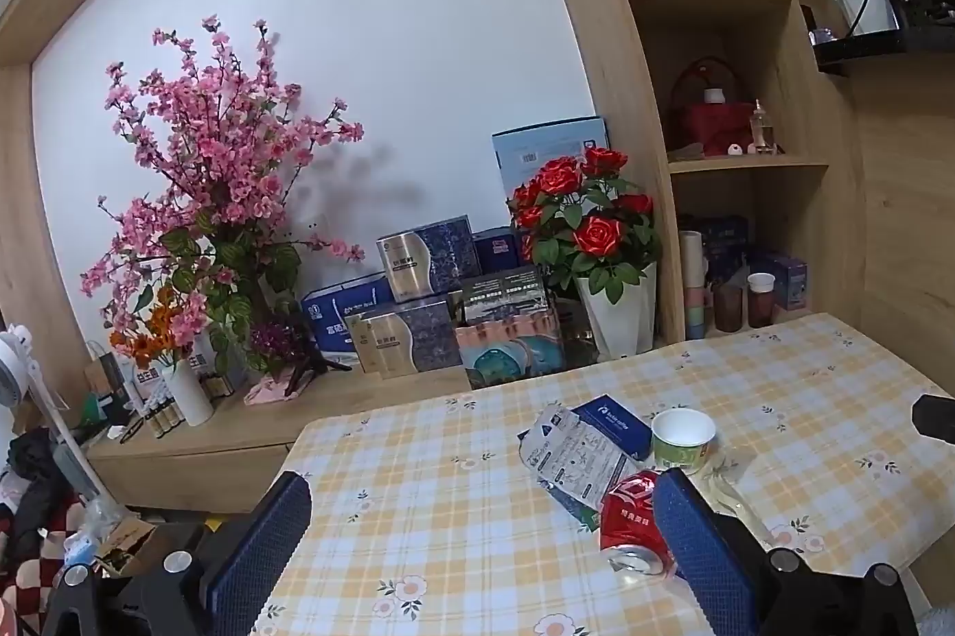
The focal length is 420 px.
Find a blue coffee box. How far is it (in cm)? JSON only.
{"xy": [429, 258], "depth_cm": 93.1}
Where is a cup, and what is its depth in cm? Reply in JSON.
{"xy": [684, 435], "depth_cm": 49.2}
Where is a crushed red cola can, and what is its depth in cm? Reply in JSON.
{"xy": [631, 540], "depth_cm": 35.5}
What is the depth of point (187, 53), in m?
0.706
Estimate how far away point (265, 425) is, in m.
0.956
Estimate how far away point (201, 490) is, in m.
0.999
